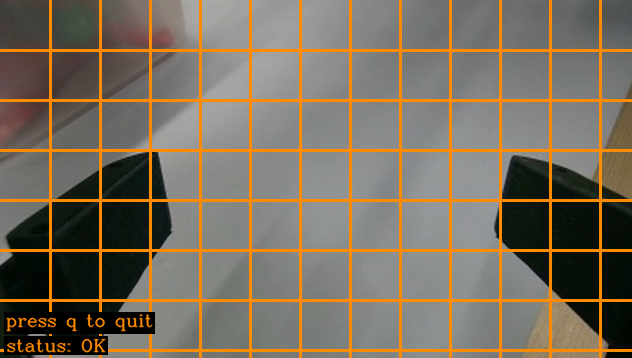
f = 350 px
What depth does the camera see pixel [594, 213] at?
6.2 cm, roughly.
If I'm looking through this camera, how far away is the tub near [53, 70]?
The camera is 14.6 cm from the tub near [53, 70].
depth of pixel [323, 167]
The camera is 16.0 cm from pixel [323, 167].
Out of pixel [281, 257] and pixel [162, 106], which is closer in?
Looks like pixel [281, 257].
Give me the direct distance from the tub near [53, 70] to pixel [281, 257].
Looks like 12.8 cm.
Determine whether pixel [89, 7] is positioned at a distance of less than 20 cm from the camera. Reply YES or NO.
YES.
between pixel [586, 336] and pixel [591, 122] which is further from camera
My answer is pixel [591, 122].
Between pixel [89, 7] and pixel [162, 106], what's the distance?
Looks like 5.2 cm.
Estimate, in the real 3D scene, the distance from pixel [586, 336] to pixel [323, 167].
It's about 11.9 cm.
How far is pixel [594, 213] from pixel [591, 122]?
15.6 cm or so.
